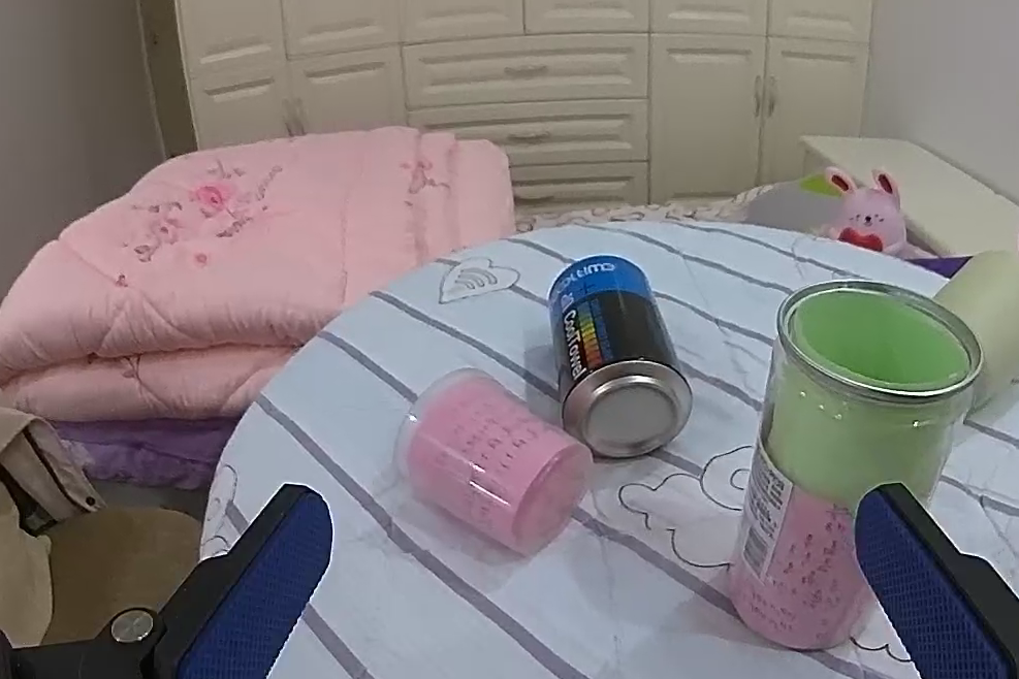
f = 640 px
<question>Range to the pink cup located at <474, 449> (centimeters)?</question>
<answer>25.5 cm</answer>
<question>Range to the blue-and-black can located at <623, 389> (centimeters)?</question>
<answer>29.5 cm</answer>
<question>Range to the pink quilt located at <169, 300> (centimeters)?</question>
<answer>76.5 cm</answer>
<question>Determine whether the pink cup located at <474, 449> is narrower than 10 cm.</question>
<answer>Yes</answer>
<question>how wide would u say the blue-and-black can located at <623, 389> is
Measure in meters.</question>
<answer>0.057 m</answer>
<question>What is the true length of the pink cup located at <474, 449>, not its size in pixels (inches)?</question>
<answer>3.2 in</answer>
